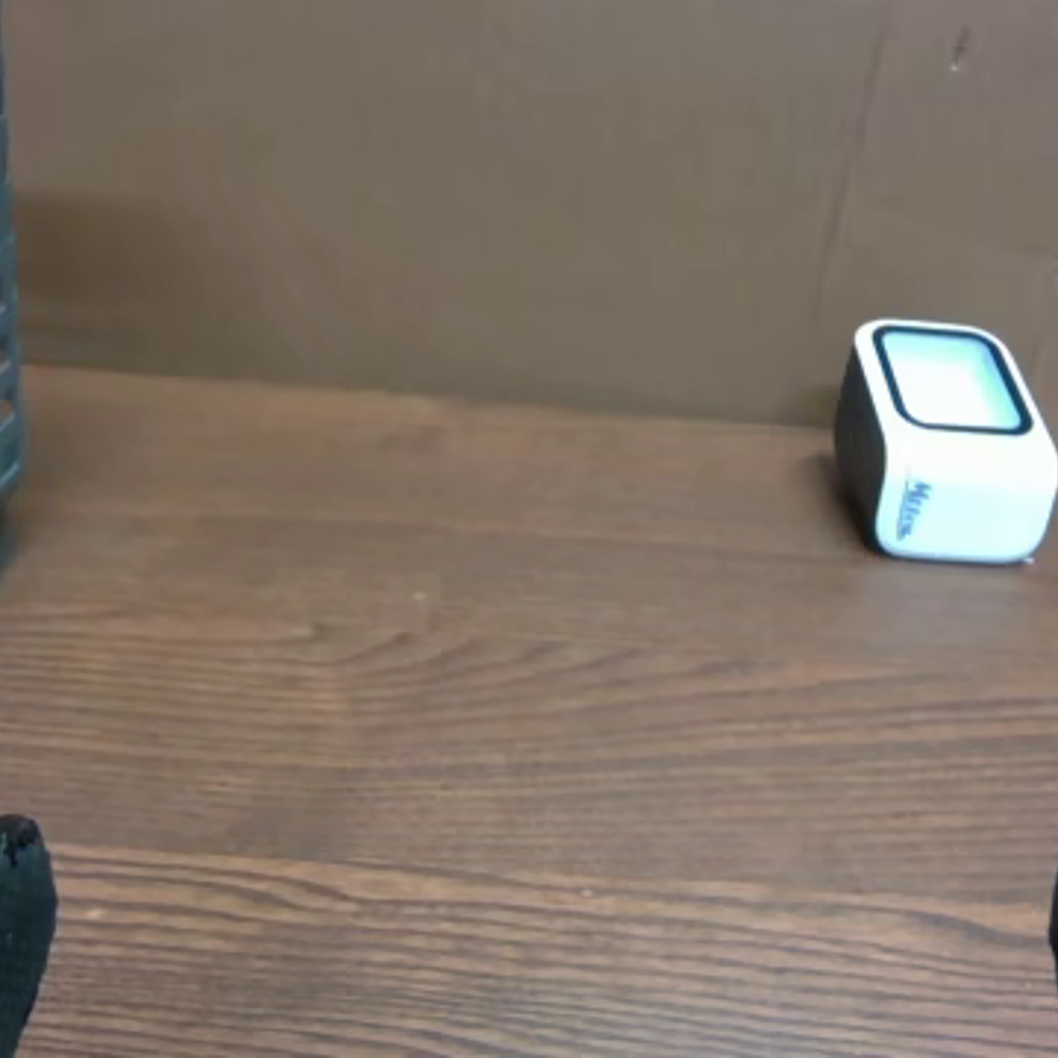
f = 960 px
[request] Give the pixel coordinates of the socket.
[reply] Not in frame
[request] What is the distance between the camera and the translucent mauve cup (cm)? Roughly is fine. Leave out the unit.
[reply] Not in frame
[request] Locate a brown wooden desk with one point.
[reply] (477, 692)
